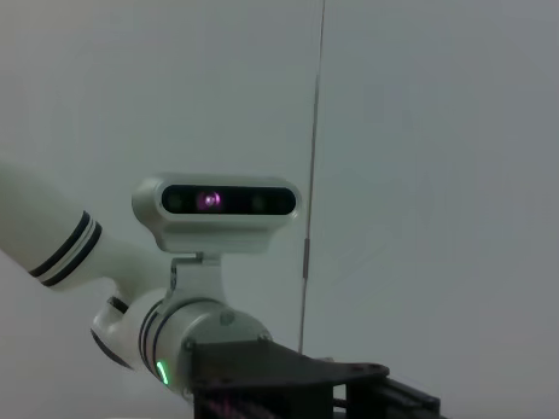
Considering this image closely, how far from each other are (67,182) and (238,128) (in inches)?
6.99

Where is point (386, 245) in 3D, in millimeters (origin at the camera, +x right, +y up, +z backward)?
(110, -37, -751)

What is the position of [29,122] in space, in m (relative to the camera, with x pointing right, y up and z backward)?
(-0.243, 0.084, -0.707)

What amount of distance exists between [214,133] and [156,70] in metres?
0.082

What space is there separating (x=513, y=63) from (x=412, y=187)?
155mm

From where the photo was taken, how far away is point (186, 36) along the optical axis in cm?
70.6

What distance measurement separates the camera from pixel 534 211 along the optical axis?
75.7 centimetres

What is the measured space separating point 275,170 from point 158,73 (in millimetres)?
149

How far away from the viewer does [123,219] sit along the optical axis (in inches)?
28.63

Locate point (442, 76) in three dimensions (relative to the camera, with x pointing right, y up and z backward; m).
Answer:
(0.160, 0.131, -0.730)

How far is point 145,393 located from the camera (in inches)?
29.68

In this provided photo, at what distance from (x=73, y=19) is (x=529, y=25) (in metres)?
0.441

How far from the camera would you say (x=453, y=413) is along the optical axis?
0.782m

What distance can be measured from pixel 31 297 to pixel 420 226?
0.400 m

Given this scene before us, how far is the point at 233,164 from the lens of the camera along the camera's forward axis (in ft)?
2.385

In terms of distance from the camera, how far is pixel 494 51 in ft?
2.398

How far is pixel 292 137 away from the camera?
727 mm

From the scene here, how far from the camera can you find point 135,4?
2.294 ft
